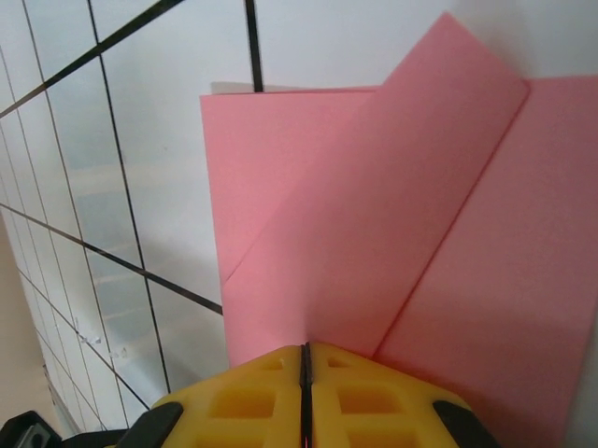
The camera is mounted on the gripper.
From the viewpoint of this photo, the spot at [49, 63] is 20.4 cm away.
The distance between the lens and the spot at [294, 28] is 7.9 cm.
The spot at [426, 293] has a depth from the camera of 7.1 cm.
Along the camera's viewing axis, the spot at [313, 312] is 9.2 cm out.
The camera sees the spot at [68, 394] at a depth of 48.9 cm.
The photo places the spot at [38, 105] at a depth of 24.2 cm.
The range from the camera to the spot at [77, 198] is 23.1 cm.
